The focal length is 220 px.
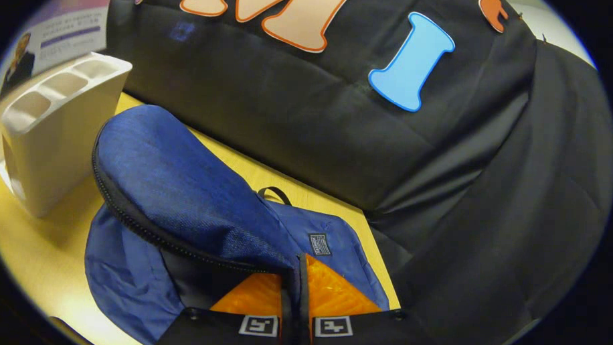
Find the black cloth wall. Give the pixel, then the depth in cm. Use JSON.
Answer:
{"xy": [337, 120], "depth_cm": 49.5}

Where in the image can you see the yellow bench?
[37, 254]

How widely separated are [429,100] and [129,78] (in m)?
0.824

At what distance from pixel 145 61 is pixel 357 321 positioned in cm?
66.4

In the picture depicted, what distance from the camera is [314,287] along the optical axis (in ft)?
0.327

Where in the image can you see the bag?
(191, 200)

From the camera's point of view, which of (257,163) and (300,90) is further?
(257,163)

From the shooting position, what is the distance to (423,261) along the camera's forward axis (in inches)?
27.49

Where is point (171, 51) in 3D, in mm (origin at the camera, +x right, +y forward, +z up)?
(-326, 368, 332)

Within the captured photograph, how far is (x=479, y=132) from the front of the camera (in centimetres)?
51.9

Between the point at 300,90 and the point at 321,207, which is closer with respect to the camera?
the point at 300,90

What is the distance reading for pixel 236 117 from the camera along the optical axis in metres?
0.480

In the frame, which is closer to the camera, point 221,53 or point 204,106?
point 221,53

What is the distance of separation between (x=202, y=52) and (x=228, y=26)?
0.093m

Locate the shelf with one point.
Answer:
[57,128]

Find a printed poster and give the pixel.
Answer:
(63, 33)

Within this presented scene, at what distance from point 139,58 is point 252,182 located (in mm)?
499

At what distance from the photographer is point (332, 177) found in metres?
0.581

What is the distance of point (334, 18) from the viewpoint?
0.355 meters

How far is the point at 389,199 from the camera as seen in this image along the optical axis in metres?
0.637

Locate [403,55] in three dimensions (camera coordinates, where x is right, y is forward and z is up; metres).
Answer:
(0.235, 0.407, 0.313)

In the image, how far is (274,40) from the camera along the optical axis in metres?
0.382
